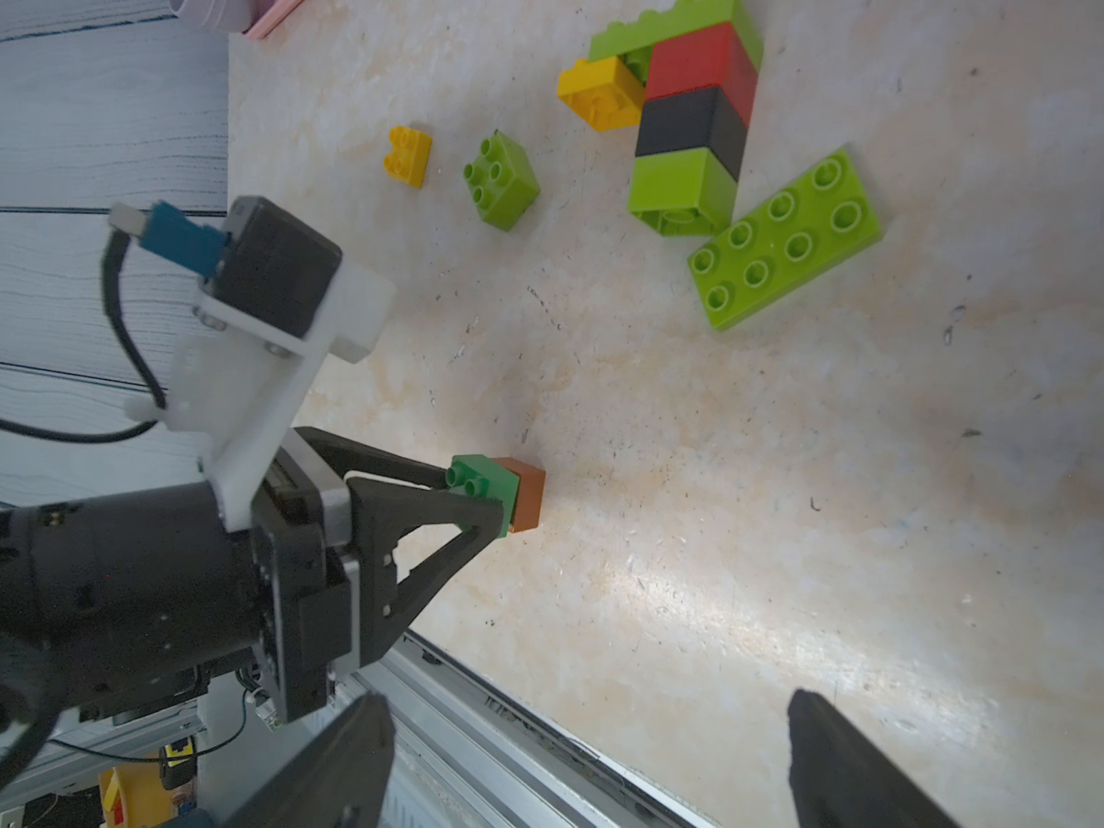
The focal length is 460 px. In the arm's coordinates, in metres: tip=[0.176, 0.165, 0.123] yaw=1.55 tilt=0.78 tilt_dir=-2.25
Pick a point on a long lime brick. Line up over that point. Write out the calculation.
Long lime brick: at (784, 239)
Where the gripper would land: (770, 573)
Offset right in the picture ≈ 0.007 m
Offset up in the picture ≈ 0.118 m
Picture right, in the arm's axes = (cos(yaw), sin(yaw)) = (cos(1.55), sin(1.55)) = (0.021, 1.000)
Picture up, in the arm's axes = (-sin(yaw), cos(yaw)) = (-1.000, 0.021)
Move = offset right · picture right + offset up · picture up = 0.007 · (0.021, 1.000) + 0.118 · (-1.000, 0.021) = (-0.118, 0.009) m
New position = tip + move = (0.176, 0.165) + (-0.118, 0.009) = (0.058, 0.174) m
Distance to move = √((-0.118)² + 0.009²) = 0.118 m
Lined up before moving (within 0.02 m)? 0.118 ≥ 0.02, so no
